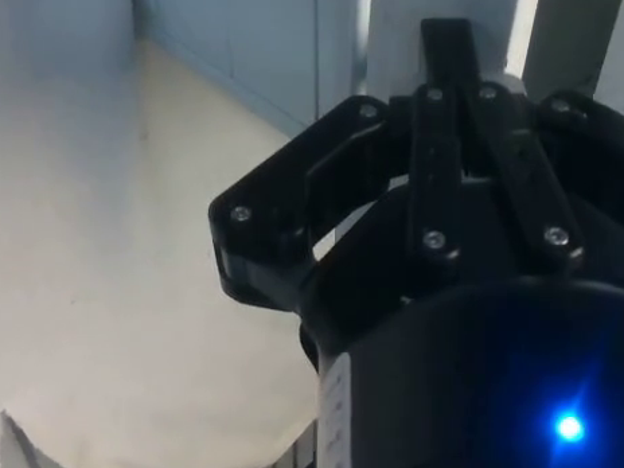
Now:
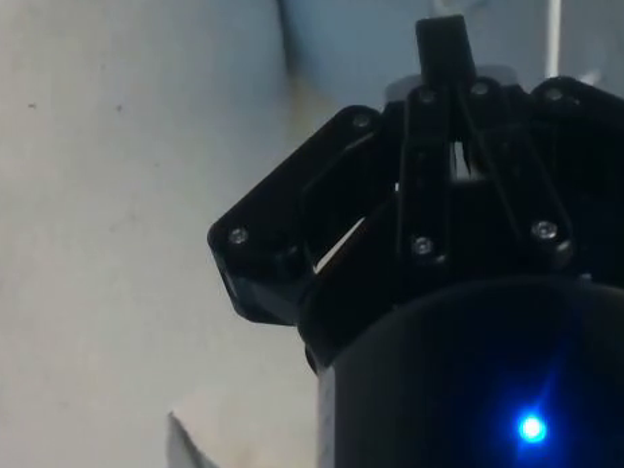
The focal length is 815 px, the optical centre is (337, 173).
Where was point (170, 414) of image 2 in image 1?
[2, 413]
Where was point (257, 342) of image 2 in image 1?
[98, 327]
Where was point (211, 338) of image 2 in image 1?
[48, 326]
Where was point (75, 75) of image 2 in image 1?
out of view
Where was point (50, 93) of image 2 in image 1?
out of view
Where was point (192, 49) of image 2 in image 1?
[31, 8]
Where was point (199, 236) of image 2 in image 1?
[36, 216]
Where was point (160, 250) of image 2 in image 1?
out of view
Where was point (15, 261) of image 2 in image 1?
out of view
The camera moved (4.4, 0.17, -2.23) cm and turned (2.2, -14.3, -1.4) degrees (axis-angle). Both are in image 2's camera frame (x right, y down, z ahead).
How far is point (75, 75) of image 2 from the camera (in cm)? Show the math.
Same point in image 1: out of view, so can't triangulate
Depth by eye ≈ 51.1 cm
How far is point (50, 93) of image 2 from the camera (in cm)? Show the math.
Same point in image 1: out of view, so can't triangulate
Depth by eye ≈ 50.8 cm
